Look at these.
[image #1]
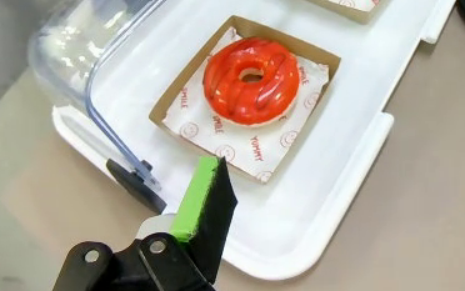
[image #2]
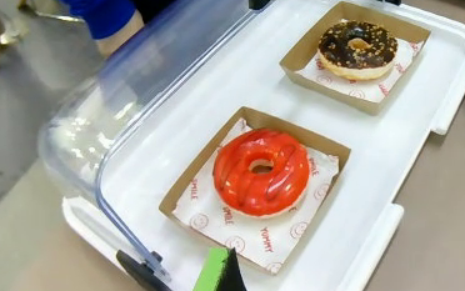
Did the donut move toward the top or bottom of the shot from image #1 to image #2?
Bottom
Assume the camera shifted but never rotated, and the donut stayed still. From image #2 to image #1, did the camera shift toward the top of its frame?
No
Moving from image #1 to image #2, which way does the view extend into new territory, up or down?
Up
